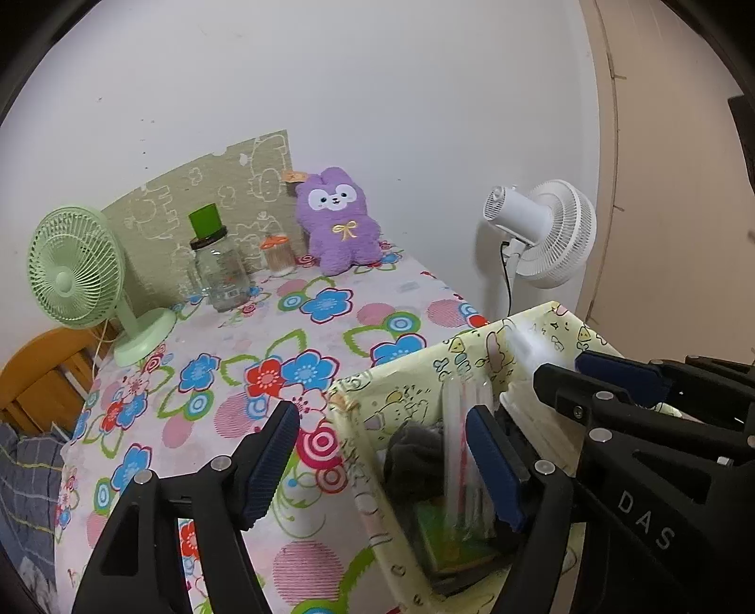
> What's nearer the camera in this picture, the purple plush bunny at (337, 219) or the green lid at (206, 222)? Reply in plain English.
The green lid.
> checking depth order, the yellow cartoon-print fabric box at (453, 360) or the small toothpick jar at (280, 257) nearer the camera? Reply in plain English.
The yellow cartoon-print fabric box is nearer.
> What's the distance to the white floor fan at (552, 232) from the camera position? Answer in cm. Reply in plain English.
Roughly 55.6 centimetres from the viewpoint.
